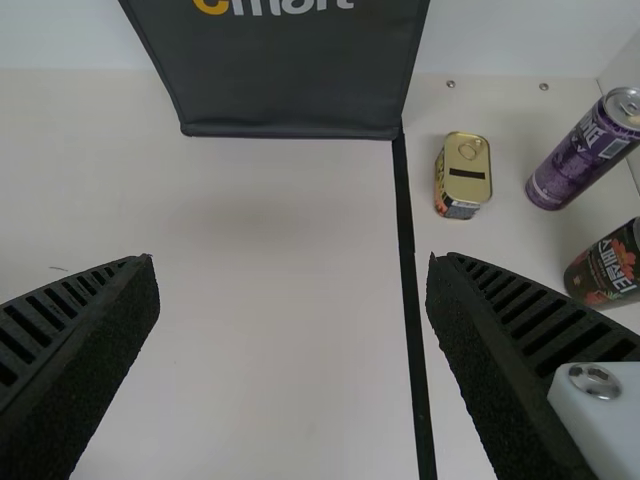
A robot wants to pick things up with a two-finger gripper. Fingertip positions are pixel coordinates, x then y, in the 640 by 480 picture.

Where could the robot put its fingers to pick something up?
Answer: [[423, 167], [492, 175]]

